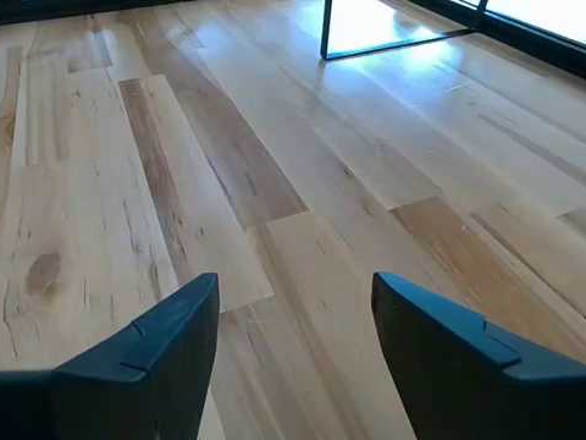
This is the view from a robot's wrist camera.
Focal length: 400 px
**Question:** If you stretched a string from the spot at (503,191) straight to the spot at (11,335), how long would it be?
**Answer:** Close to 29.3 cm.

**Question:** farther from camera: the spot at (530,48) than the spot at (222,249)? Return a boolean.
**Answer:** True

**Question:** distance from camera to the spot at (93,94)?
**Answer:** Somewhere near 34.5 cm.

**Question:** Work out how much farther the spot at (153,48) lies from the camera than the spot at (11,335) does.
**Answer:** Just about 24.9 cm.

**Question:** Please report the distance between the lens and the spot at (540,65).
**Answer:** 41.5 cm, roughly.

**Question:** Estimate the distance that separates the spot at (222,249) and the spot at (540,65).
**Answer:** Roughly 38.8 cm in a straight line.

**Question:** So how far away from us is the spot at (503,191) in this picture?
**Answer:** It's about 26.7 cm away.

